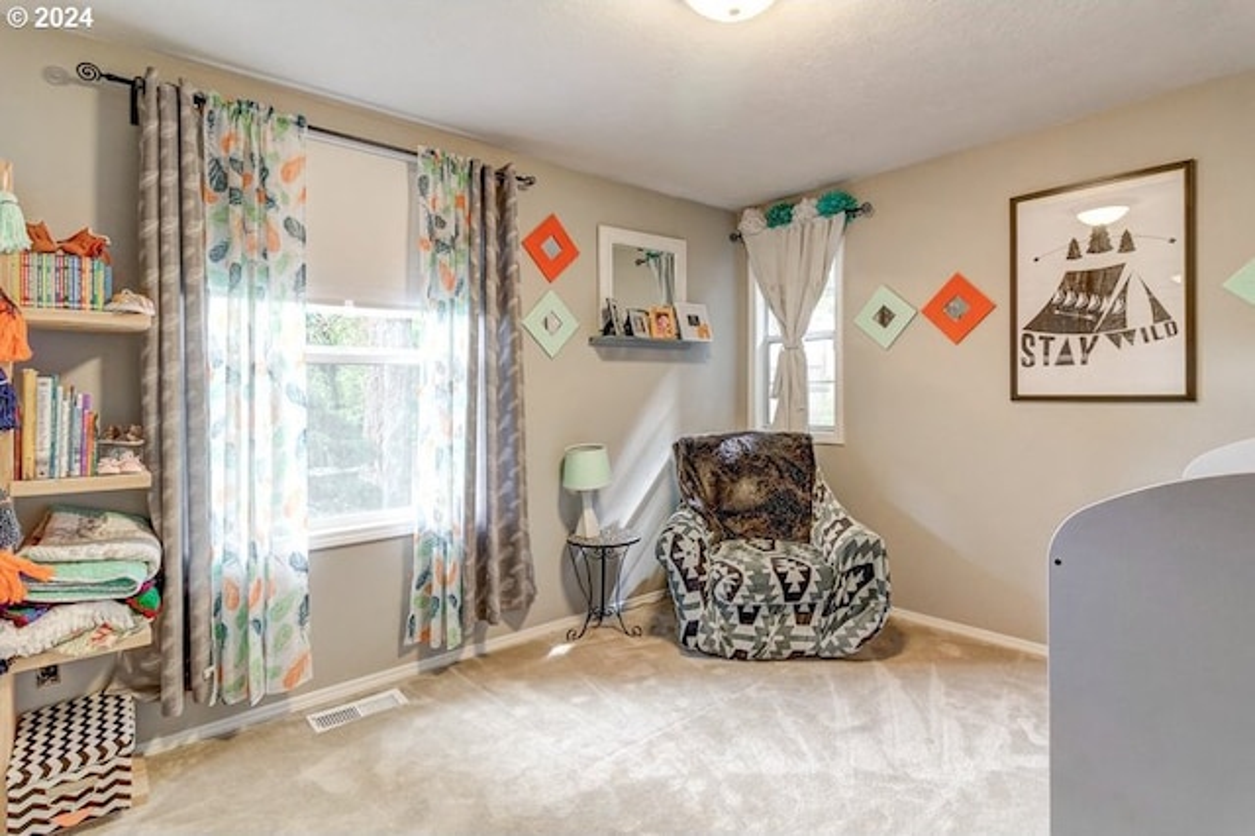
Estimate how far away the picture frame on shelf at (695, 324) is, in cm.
388.7
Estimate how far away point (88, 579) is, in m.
1.822
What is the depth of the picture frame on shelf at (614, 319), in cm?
351.8
